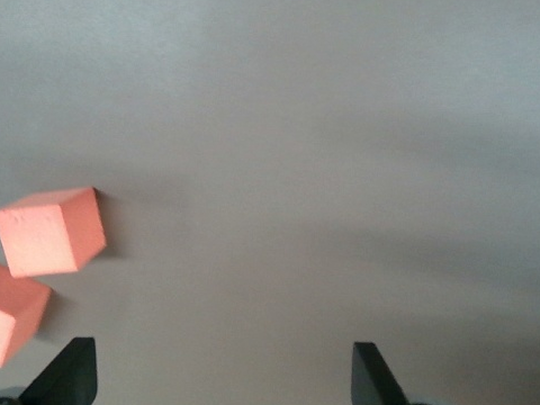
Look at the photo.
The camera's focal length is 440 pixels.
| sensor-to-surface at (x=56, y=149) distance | 39.2 cm |
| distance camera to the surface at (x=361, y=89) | 36.2 cm |
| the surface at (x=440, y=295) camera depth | 41.0 cm |
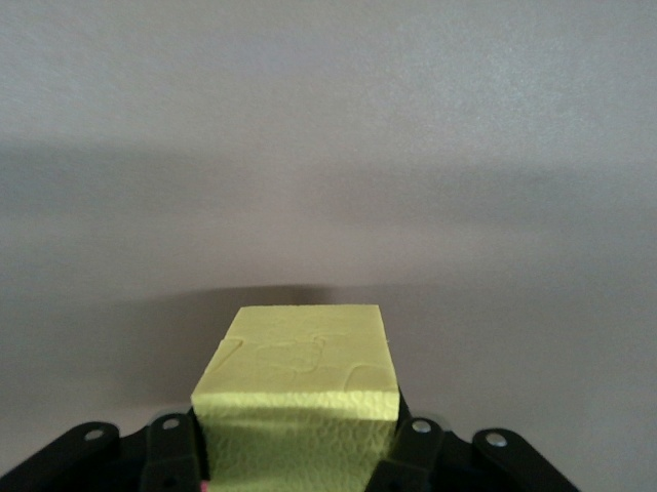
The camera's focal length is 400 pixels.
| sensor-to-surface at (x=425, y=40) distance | 18.0 cm |
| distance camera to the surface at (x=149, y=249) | 19.4 cm |
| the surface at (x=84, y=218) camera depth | 18.6 cm |
